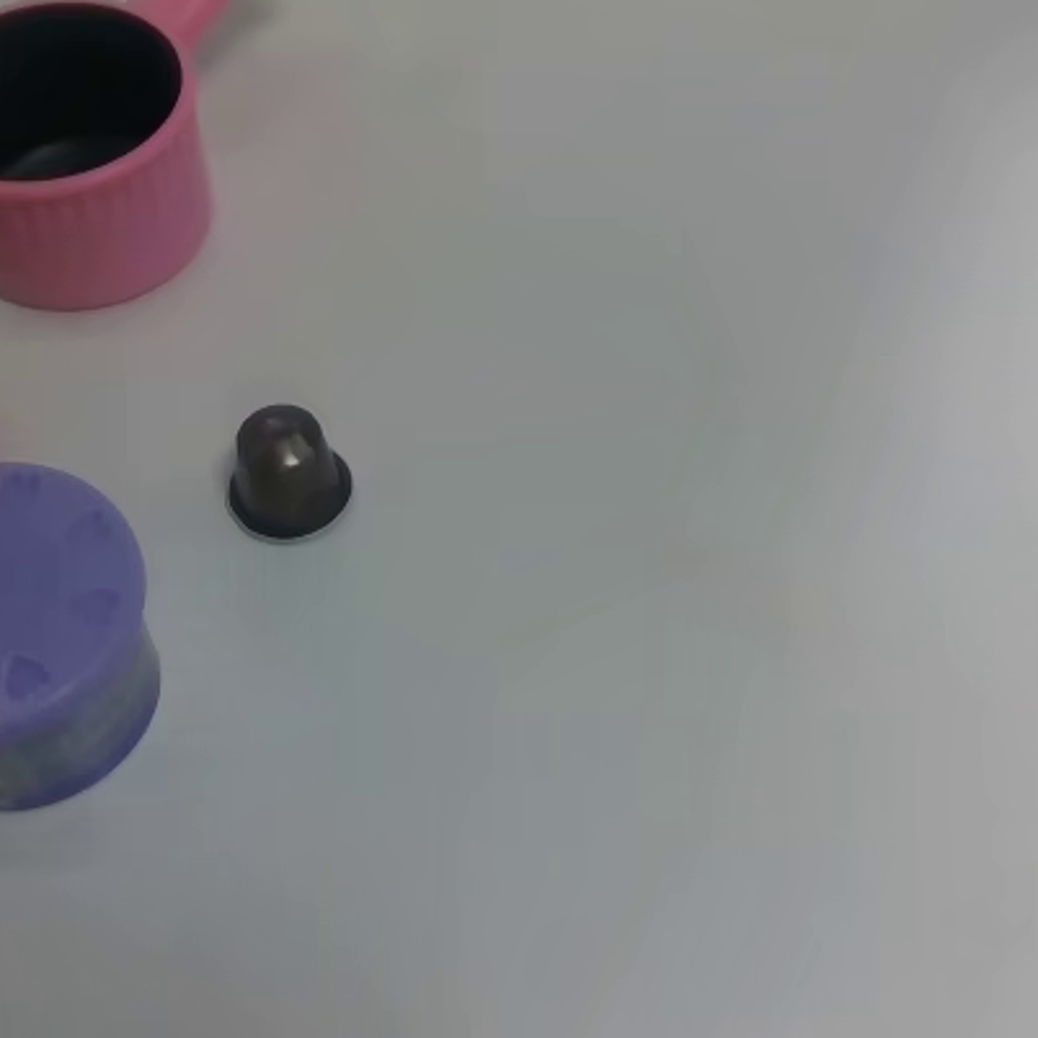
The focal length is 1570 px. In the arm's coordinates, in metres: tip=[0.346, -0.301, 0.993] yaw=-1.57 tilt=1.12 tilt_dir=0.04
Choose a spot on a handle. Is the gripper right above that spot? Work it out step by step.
Handle: pixel (174, 1)
Where the gripper would land: below the image
Offset right in the image ≈ -0.106 m
Offset up in the image ≈ 0.393 m
Image right, in the arm's axes = (cos(yaw), sin(yaw)) = (cos(-1.57), sin(-1.57)) = (0.001, -1.000)
Image up, in the arm's axes = (-sin(yaw), cos(yaw)) = (1.000, 0.001)
Move = offset right × image right + offset up × image up = -0.106 × (0.001, -1.000) + 0.393 × (1.000, 0.001) = (0.393, 0.106) m
Target = tip + move = (0.346, -0.301) + (0.393, 0.106) = (0.739, -0.195) m
Distance to move = √(0.393² + 0.106²) = 0.407 m
Lined up (within 0.02 m)? 0.407 ≥ 0.02, so no
